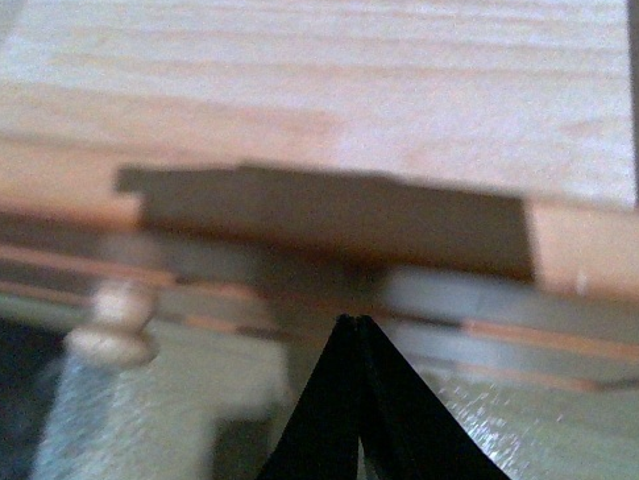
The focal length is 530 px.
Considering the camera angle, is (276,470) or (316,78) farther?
(316,78)

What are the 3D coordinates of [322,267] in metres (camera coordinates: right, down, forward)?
(0.000, 0.004, 0.084)

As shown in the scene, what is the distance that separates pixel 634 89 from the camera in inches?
7.13

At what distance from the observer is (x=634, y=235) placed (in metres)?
0.079

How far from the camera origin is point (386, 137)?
180 mm

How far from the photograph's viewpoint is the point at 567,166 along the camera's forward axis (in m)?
0.173

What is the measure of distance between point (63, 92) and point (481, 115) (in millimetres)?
159

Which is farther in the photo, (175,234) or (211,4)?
(211,4)

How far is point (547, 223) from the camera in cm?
7.9

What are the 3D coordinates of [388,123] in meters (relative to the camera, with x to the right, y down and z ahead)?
(0.024, -0.041, 0.182)

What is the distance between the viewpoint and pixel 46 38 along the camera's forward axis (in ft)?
0.695

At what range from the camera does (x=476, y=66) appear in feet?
0.620

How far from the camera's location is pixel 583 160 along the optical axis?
17.3 centimetres

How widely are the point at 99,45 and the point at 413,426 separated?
0.200 m

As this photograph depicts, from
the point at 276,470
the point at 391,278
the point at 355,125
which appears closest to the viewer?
the point at 276,470

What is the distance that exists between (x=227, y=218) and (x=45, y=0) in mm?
202

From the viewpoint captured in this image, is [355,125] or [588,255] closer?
[588,255]

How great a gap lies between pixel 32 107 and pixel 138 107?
0.146 feet

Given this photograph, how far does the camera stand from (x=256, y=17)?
0.674ft

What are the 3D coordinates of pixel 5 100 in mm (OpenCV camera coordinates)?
(-125, -55, 202)

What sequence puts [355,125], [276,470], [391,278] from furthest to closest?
[355,125] > [391,278] > [276,470]

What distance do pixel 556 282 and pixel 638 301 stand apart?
13 mm

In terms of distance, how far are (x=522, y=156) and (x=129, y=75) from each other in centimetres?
14.9
